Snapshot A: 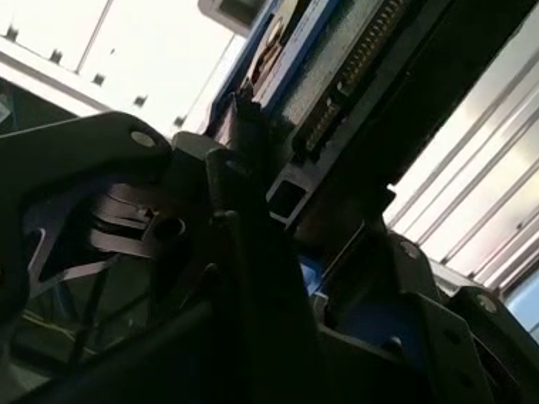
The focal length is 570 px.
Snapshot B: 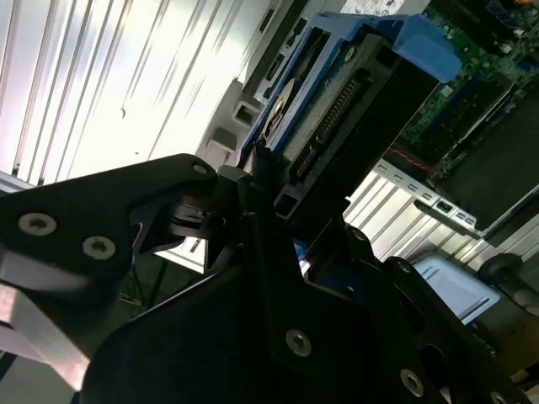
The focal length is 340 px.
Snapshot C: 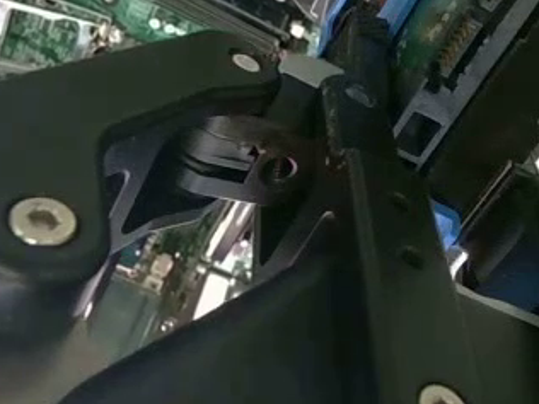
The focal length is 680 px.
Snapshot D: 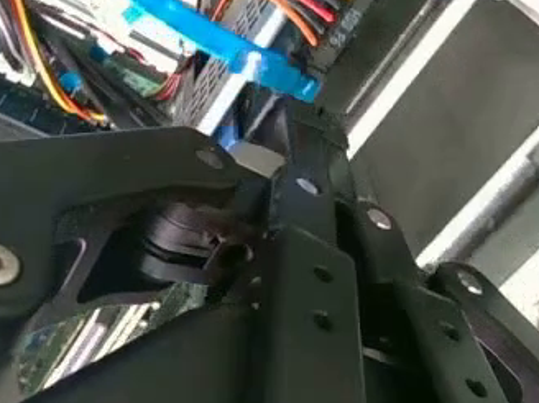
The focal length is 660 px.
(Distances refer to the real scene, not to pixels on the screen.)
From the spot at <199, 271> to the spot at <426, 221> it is 12.7 centimetres.
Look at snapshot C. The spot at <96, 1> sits 40.6 centimetres from the camera.
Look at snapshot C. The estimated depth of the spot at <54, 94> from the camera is 8.7 centimetres.
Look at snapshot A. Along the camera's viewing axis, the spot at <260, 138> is 14.4 centimetres out.
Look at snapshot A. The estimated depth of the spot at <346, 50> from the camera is 12.1 centimetres.
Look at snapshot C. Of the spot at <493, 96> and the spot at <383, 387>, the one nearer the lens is the spot at <383, 387>.
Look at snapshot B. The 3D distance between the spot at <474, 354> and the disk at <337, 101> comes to 8.6 centimetres.
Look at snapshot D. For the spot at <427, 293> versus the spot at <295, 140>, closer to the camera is the spot at <427, 293>.
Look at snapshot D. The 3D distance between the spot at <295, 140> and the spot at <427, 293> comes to 4.9 centimetres.
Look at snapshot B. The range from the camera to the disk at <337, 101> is 11.5 centimetres.
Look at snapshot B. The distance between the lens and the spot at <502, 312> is 193.4 centimetres.
